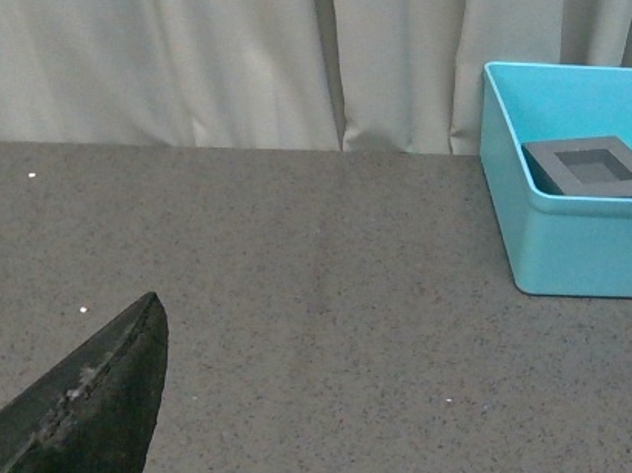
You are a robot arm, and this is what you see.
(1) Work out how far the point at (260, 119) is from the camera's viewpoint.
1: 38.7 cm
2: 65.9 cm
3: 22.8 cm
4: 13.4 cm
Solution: 2
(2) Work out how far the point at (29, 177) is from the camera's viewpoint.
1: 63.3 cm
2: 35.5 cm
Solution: 1
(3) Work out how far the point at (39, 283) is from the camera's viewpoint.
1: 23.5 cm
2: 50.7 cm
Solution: 2
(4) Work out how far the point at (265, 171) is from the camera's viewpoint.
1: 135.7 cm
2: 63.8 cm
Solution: 2
